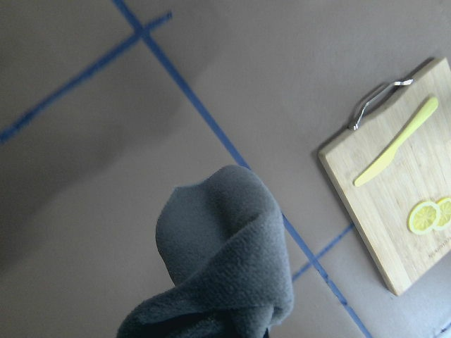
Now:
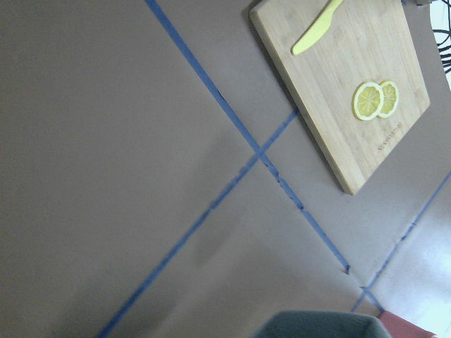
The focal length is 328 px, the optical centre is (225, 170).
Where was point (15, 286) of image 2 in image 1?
[56, 301]
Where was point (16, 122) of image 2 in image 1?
[91, 175]
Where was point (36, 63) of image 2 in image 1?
[120, 129]
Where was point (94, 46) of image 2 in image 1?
[171, 123]
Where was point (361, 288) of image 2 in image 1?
out of view
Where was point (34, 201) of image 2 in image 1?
[88, 239]
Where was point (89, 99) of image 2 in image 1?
[154, 165]
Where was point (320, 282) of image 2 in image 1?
out of view
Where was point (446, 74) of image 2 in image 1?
out of view
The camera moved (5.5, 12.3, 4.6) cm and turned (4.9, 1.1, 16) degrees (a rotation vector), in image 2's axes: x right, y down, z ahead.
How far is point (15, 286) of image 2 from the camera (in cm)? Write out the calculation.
In image 1: (56, 301)
Lens distortion: small
Without the rotation = (56, 301) rotated by (-4.9, -1.1, -16) degrees = (89, 381)
Disparity in y = 381 - 286 = 95 px
Pixels from centre = 381 - 170 = 211 px
Depth = (focal length * move down - pixels from centre * move ahead) / disparity = (328 * 12.3 - 211 * 4.6) / 95 = (4034.4 - 970.6) / 95 = 3063.8 / 95 = 32.3 cm
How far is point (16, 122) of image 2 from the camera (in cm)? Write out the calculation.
In image 1: (91, 175)
Lens distortion: small
Without the rotation = (91, 175) rotated by (-4.9, -1.1, -16) degrees = (93, 241)
Disparity in y = 241 - 122 = 119 px
Pixels from centre = 241 - 170 = 71 px
Depth = (focal length * move down - pixels from centre * move ahead) / disparity = (328 * 12.3 - 71 * 4.6) / 119 = (4034.4 - 326.6) / 119 = 3707.8 / 119 = 31.2 cm
